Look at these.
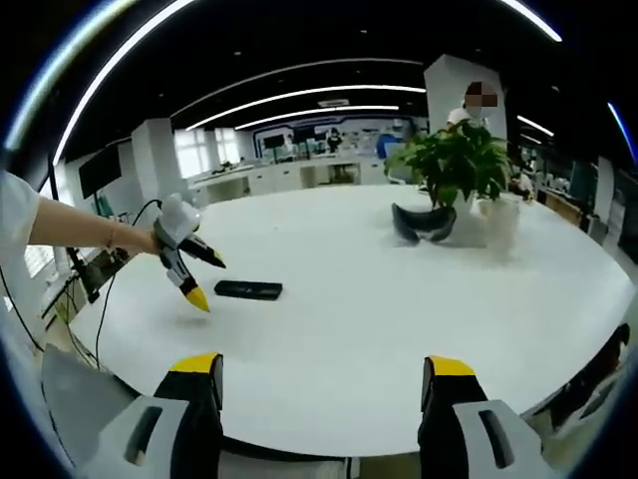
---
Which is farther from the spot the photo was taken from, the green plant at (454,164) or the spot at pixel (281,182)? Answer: spot at pixel (281,182)
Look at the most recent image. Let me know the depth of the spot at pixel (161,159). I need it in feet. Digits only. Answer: 8
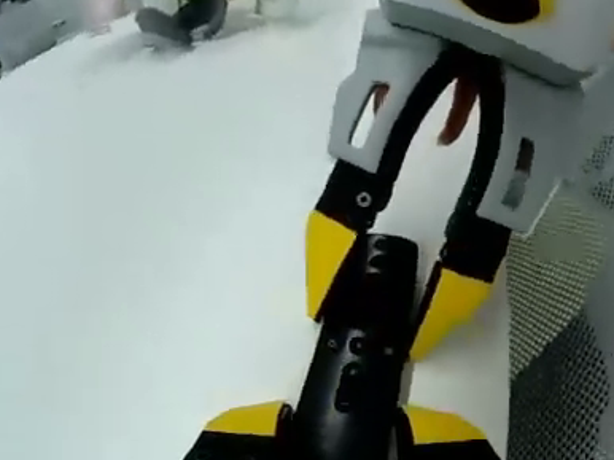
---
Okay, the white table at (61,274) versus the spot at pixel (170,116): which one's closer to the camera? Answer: white table at (61,274)
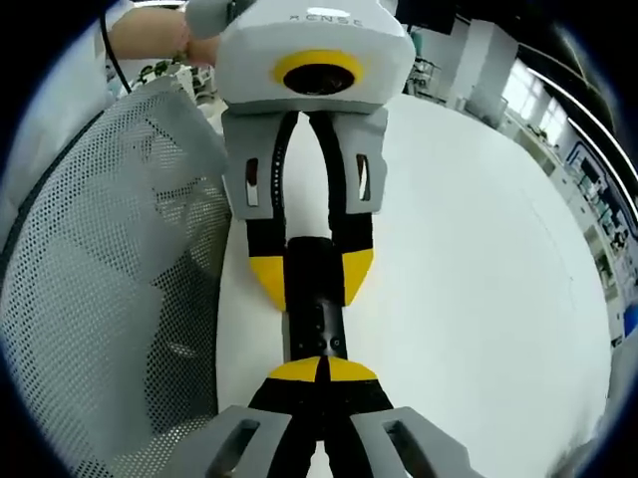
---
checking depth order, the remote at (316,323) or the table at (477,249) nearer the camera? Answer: remote
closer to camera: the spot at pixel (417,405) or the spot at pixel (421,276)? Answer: spot at pixel (417,405)
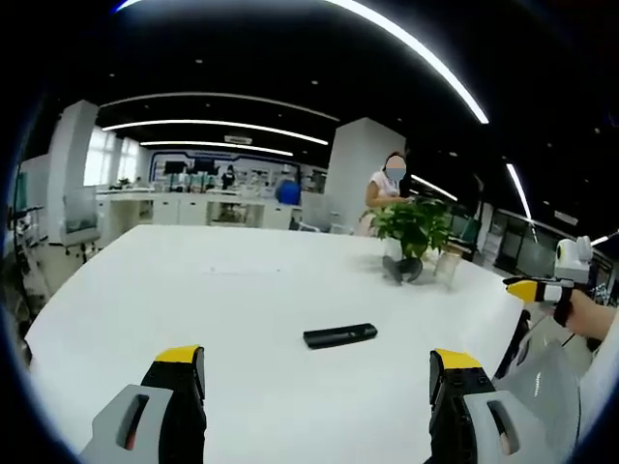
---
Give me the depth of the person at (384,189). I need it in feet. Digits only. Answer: 5
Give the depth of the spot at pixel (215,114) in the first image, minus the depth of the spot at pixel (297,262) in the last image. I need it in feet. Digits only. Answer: 9
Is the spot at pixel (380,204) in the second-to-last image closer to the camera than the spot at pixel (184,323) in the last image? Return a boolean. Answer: True
